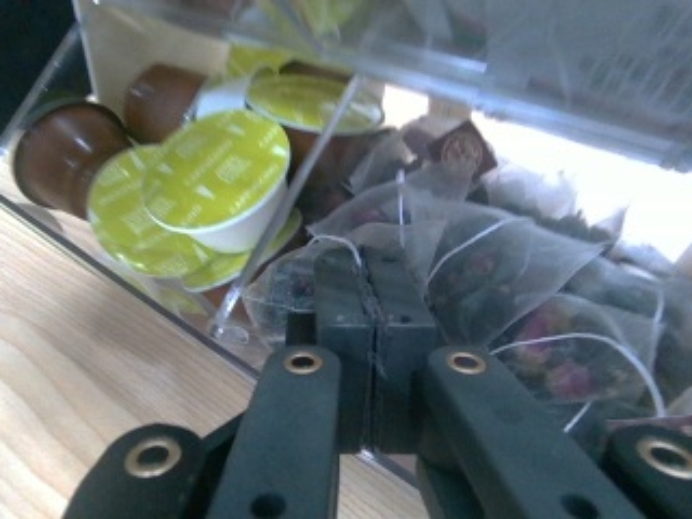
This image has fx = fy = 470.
- Let me know the depth of the point at (435,191).
A: 6.4 cm
B: 10.0 cm
C: 15.5 cm
- C
- Let me know the depth of the point at (401,381).
A: 41.3 cm
B: 8.0 cm
C: 23.9 cm
D: 13.8 cm
- B
- Let me know the depth of the point at (243,392).
A: 28.7 cm
B: 20.3 cm
- B
- Let me know the depth of the point at (381,420).
A: 8.2 cm
B: 17.1 cm
- A
- Let me know the depth of the point at (556,314).
A: 13.1 cm
B: 38.8 cm
C: 7.6 cm
D: 22.5 cm
- A
- Let me know the depth of the point at (35,336).
A: 22.2 cm
B: 10.8 cm
- A
